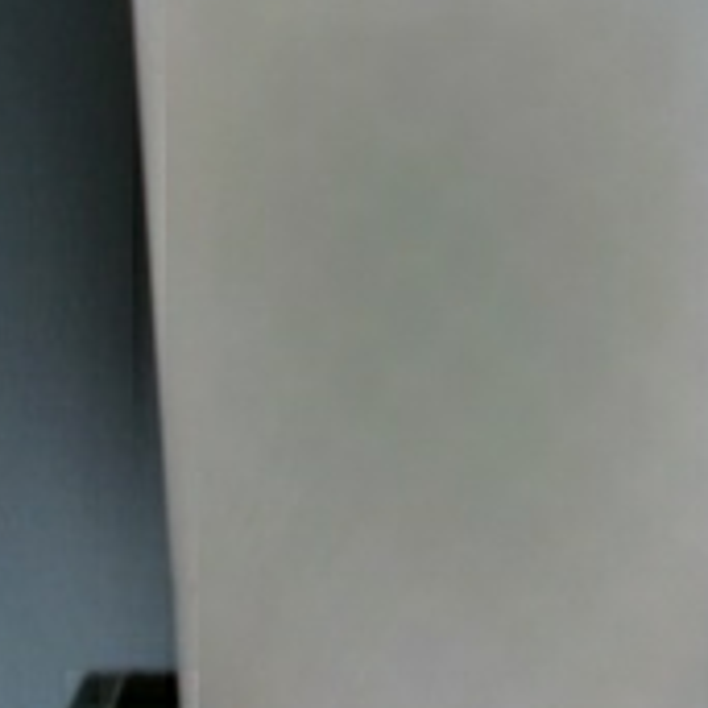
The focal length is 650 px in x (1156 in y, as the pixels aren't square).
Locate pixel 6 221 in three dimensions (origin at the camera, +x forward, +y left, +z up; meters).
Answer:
(0.101, 0.051, 0.011)

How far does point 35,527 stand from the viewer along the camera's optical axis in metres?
0.107

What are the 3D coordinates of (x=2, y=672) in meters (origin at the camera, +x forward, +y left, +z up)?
(0.110, 0.057, -0.029)

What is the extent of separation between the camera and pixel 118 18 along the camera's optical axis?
0.099 m

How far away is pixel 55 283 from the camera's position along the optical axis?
102 mm

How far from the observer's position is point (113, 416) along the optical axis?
10.5 centimetres

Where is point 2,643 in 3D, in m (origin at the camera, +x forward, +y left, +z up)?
(0.109, 0.056, -0.026)

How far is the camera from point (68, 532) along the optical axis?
0.107 m

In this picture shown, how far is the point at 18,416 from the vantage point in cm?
10.4

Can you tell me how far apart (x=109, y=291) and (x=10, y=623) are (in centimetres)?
3.5

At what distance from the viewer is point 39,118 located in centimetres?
10.0

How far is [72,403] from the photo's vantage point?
0.104 metres

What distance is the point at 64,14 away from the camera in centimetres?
9.9

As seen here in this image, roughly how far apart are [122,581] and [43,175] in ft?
0.121
